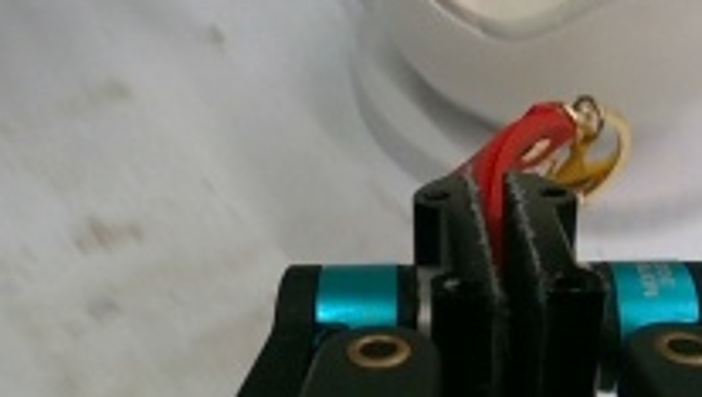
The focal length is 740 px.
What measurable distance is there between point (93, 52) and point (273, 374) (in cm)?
26.5

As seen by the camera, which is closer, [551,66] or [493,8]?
[551,66]

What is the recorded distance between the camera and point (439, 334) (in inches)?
3.49

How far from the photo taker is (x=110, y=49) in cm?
32.2

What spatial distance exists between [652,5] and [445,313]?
0.14 meters

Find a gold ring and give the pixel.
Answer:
[595, 140]

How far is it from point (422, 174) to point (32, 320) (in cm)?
13.4

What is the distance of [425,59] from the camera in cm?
23.8

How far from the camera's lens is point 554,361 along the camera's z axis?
0.277 ft

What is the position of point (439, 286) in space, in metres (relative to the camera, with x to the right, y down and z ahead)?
(0.011, 0.011, 0.091)

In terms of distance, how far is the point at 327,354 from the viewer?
0.252ft

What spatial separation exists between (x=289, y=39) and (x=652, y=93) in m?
0.16

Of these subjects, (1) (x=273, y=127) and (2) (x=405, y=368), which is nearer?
(2) (x=405, y=368)

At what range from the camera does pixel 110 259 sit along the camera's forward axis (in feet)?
0.79

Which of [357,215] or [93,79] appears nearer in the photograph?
[357,215]

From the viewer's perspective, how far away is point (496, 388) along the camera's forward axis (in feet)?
0.29

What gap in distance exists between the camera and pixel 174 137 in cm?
28.3

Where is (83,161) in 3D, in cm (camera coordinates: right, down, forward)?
(-9.4, -1.2, 27.4)
